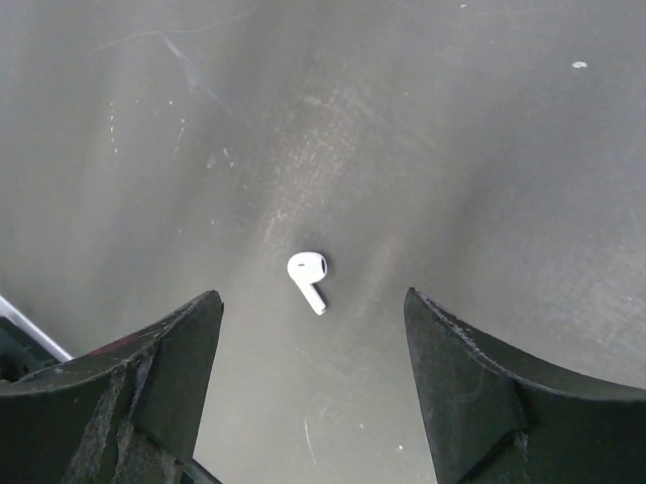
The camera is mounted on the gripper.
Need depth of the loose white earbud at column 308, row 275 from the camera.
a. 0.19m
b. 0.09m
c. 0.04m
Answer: a
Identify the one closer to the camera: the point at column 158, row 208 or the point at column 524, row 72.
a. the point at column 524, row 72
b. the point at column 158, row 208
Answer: a
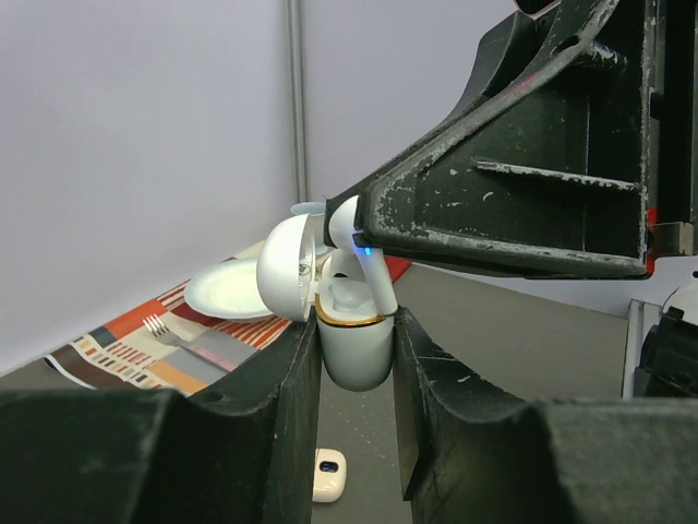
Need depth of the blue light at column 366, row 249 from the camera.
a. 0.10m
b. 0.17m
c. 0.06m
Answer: a
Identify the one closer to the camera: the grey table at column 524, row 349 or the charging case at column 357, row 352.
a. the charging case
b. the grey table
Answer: a
